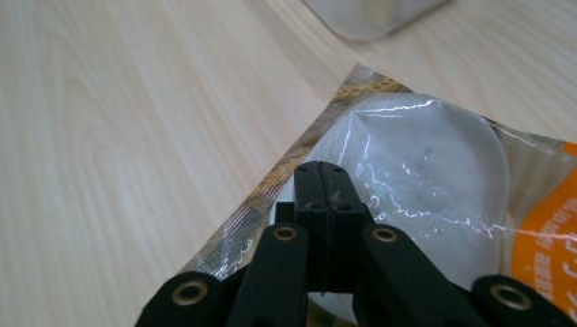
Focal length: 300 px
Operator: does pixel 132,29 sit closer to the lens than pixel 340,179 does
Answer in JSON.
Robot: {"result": false}
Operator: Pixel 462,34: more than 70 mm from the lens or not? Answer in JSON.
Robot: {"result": true}
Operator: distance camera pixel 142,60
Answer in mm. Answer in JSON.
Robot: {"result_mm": 175}
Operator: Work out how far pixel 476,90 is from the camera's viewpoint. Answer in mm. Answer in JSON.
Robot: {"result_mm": 156}
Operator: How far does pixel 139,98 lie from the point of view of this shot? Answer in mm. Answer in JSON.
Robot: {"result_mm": 165}
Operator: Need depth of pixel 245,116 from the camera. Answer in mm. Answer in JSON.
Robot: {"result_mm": 157}
